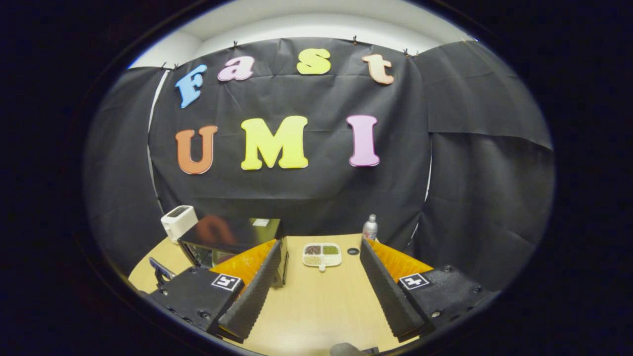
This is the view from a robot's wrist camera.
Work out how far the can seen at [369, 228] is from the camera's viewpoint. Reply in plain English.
Maybe 55.4 cm.

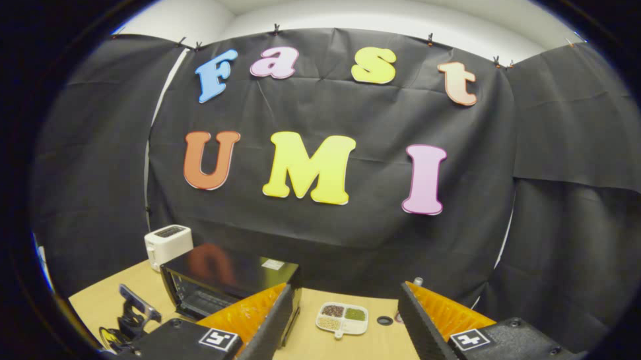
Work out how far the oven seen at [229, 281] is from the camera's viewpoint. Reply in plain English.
Maybe 39.3 cm.

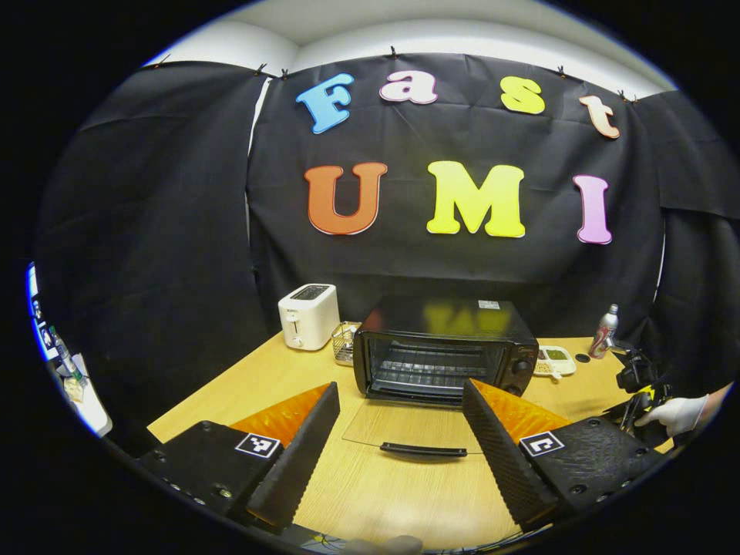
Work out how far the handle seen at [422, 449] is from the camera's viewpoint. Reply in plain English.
Maybe 28.4 cm.

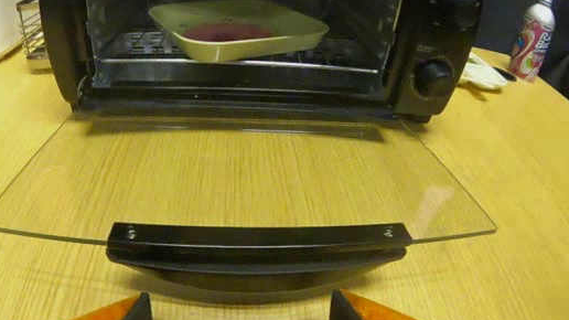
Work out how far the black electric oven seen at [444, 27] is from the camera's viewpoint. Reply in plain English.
Maybe 22.3 cm.

